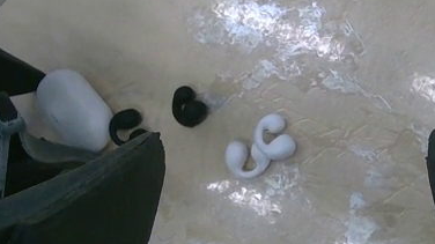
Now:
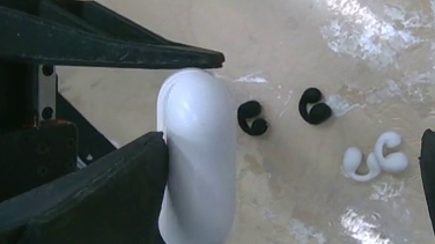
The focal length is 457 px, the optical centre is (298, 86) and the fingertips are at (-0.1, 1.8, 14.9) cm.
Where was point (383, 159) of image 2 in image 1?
[265, 146]
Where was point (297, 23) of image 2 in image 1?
[160, 22]
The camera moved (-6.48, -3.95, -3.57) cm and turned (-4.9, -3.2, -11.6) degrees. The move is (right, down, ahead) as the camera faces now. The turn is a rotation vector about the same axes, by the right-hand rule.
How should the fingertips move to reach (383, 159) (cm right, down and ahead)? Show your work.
In image 1: (265, 146)
Lens distortion: small
With the camera's turn undone = (265, 146) rotated by (4.9, 3.2, 11.6) degrees = (283, 102)
Disparity in x = 283 - 383 = -100 px
Pixels from centre = 283 - 298 = -15 px
Depth = (focal length · move right - pixels from centre · move ahead) / disparity = (457 · (-6.48) - (-15) · (-3.57)) / (-100) = (-2961.36 - 53.55) / (-100) = -3014.91 / (-100) = 30.1 cm
Right of the camera = (x - centre x) · depth / focal length = (383 - 298) · 30.1 / 457 = 5.6 cm
Down from the camera = (y - centre y) · depth / focal length = (159 - 86) · 30.1 / 457 = 4.8 cm
Offset = (right, down, depth) - fingertips = (5.6, 4.8, 30.1) - (-0.1, 1.8, 14.9) = (5.7, 3.0, 15.2) cm
Is that point where the fingertips would close? no
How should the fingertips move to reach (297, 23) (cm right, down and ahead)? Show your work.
In image 1: (160, 22)
Lens distortion: small
With the camera's turn undone = (160, 22) rotated by (4.9, 3.2, 11.6) degrees = (205, -41)
Disparity in x = 205 - 297 = -92 px
Pixels from centre = 205 - 298 = -93 px
Depth = (focal length · move right - pixels from centre · move ahead) / disparity = (457 · (-6.48) - (-93) · (-3.57)) / (-92) = (-2961.36 - 332.01) / (-92) = -3293.37 / (-92) = 35.8 cm
Right of the camera = (x - centre x) · depth / focal length = (297 - 298) · 35.8 / 457 = -0.1 cm
Down from the camera = (y - centre y) · depth / focal length = (23 - 86) · 35.8 / 457 = -4.9 cm
Offset = (right, down, depth) - fingertips = (-0.1, -4.9, 35.8) - (-0.1, 1.8, 14.9) = (0.0, -6.7, 20.9) cm
Is that point where the fingertips would close? no
